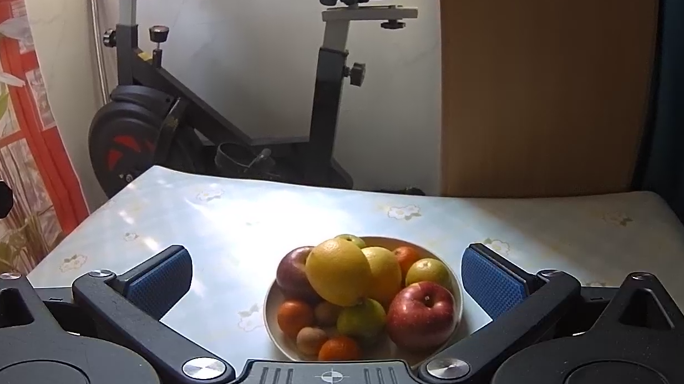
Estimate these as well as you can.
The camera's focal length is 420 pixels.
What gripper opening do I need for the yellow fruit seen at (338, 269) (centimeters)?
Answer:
Looks like 5.2 cm.
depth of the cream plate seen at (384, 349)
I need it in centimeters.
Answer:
35.0 cm from the camera.
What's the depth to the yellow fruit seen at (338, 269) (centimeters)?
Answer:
I'd estimate 33.7 cm.
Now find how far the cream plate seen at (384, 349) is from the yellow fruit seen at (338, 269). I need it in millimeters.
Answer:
I get 95 mm.
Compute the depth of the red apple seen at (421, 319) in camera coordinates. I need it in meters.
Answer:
0.314 m, roughly.
